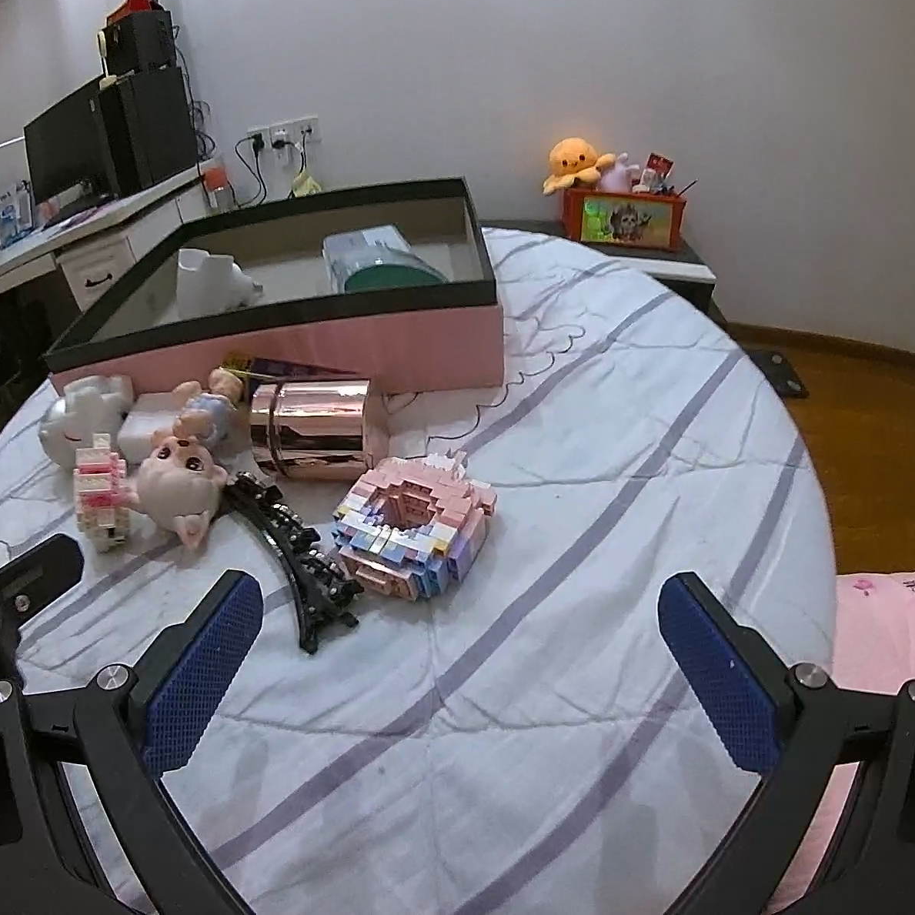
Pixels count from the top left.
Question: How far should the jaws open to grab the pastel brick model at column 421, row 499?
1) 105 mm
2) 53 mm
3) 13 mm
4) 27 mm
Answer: 2)

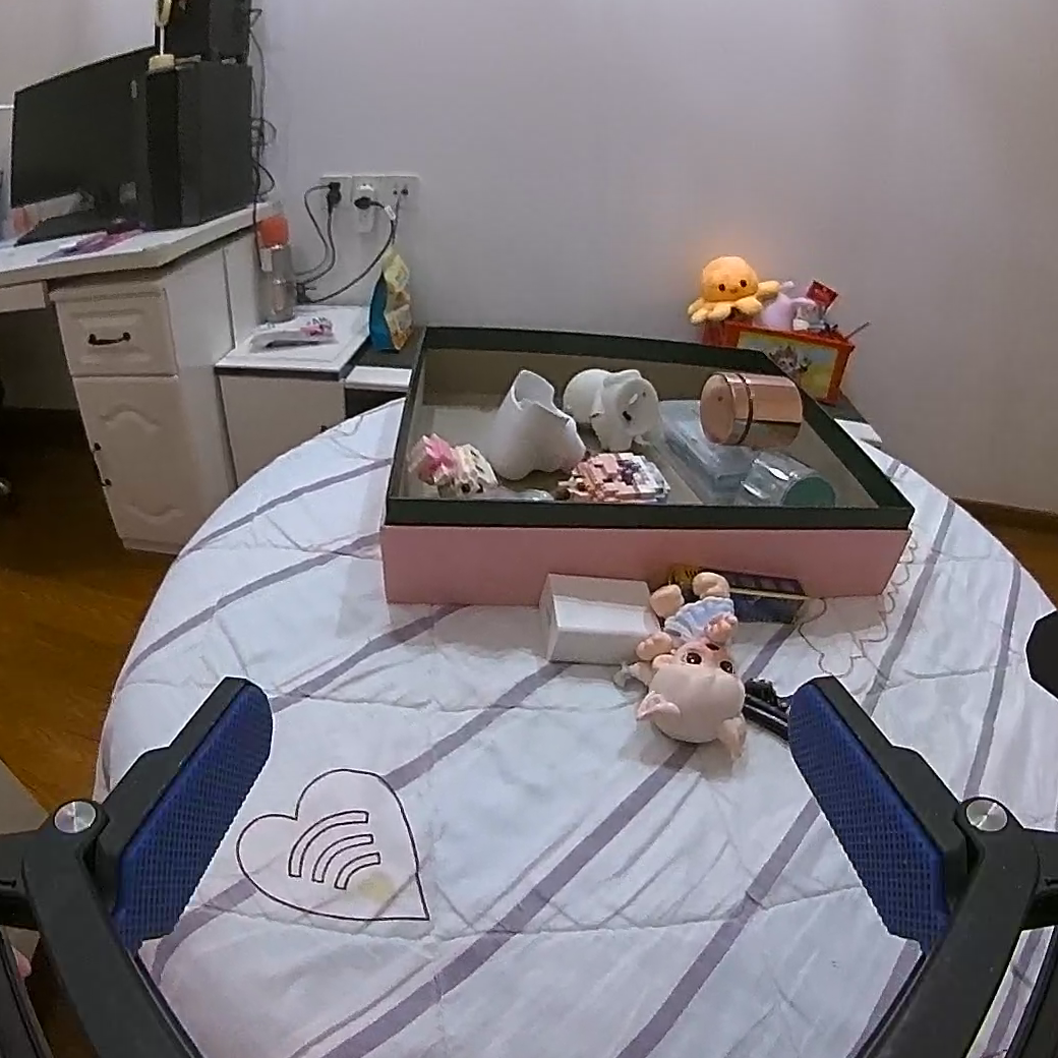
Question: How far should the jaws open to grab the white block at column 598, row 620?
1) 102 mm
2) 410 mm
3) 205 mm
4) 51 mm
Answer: 4)

